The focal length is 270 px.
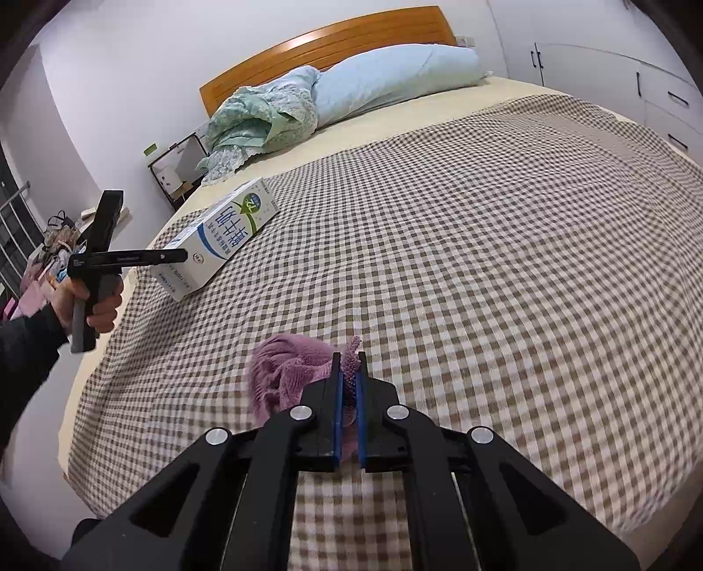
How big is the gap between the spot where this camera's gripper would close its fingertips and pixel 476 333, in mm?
106

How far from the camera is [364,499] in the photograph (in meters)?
0.126

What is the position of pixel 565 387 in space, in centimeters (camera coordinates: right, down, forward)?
(14.1, 6.2, 12.6)

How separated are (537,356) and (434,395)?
0.255 ft

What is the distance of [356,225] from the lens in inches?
13.28

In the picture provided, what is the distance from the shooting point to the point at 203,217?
36.6 cm

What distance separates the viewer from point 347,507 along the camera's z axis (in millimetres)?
125

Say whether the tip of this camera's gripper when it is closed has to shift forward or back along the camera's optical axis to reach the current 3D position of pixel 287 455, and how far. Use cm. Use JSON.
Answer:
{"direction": "back", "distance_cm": 7.1}

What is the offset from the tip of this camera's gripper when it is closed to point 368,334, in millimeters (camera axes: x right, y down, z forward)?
(14, -2, 84)

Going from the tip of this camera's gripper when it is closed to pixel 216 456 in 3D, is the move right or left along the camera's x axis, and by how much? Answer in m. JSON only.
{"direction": "left", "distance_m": 0.035}

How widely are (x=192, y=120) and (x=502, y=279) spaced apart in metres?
2.124

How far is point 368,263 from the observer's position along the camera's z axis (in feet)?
0.907

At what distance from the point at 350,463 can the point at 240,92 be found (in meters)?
1.172

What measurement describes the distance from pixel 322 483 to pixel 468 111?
33.95 inches

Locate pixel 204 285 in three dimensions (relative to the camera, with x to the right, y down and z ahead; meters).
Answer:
(-0.213, -0.009, 0.361)

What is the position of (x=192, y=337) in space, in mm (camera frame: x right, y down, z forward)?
(-192, 56, 289)

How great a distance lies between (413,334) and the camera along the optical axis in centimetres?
19.9

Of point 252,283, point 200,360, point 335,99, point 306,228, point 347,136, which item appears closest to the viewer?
point 200,360

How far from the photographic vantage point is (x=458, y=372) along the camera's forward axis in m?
0.166

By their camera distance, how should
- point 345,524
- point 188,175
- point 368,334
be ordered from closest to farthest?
1. point 345,524
2. point 368,334
3. point 188,175

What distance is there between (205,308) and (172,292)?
0.277 feet

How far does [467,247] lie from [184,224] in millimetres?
604

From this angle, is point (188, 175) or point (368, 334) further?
point (188, 175)

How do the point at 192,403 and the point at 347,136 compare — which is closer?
the point at 192,403

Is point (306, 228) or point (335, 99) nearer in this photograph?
point (306, 228)

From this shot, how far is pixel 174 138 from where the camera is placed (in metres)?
1.453

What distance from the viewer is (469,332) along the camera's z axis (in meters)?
0.184
